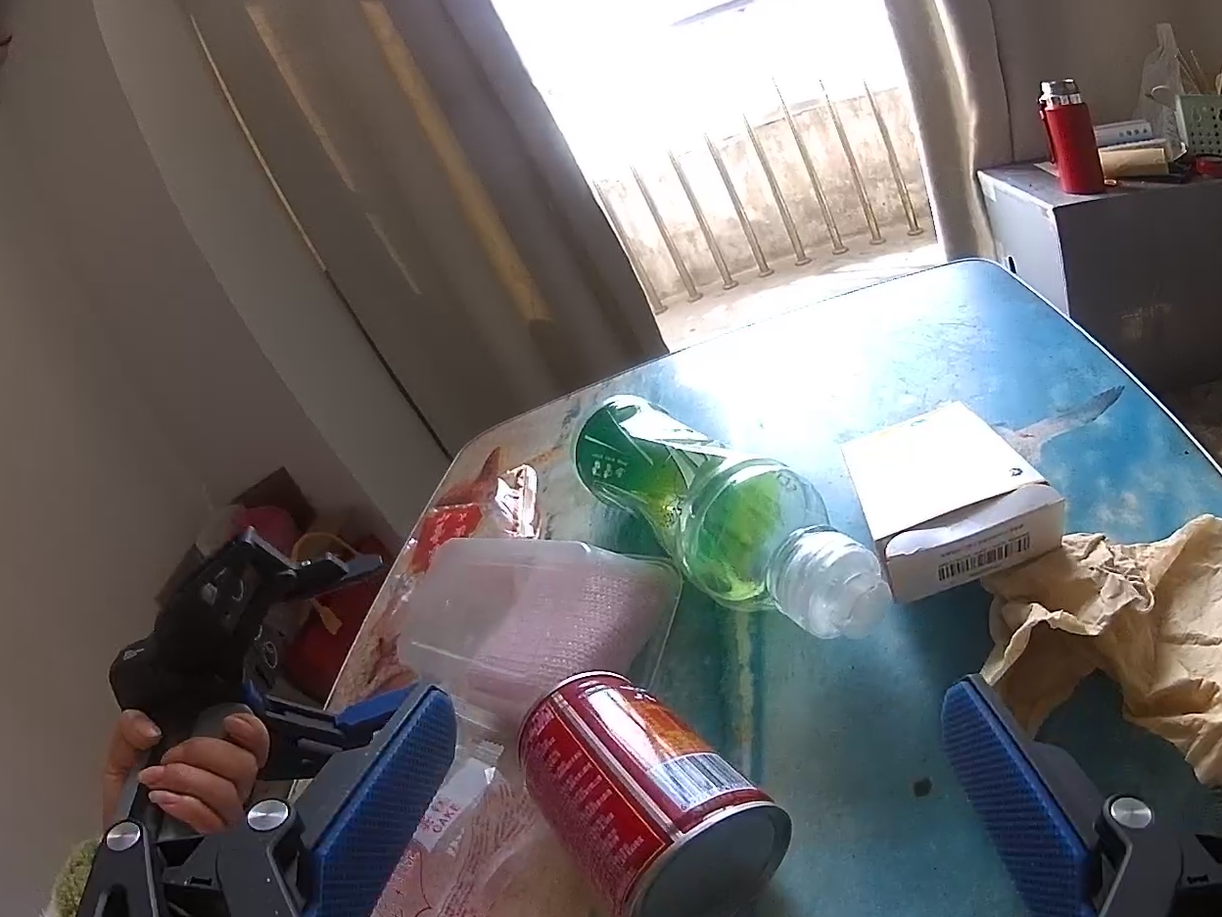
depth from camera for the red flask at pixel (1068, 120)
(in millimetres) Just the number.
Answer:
643
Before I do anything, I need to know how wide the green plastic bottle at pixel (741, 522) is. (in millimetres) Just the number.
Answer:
69
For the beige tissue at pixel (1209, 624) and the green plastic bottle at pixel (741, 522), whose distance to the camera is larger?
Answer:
green plastic bottle
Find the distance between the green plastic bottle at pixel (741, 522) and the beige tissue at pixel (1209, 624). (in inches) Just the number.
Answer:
8.1
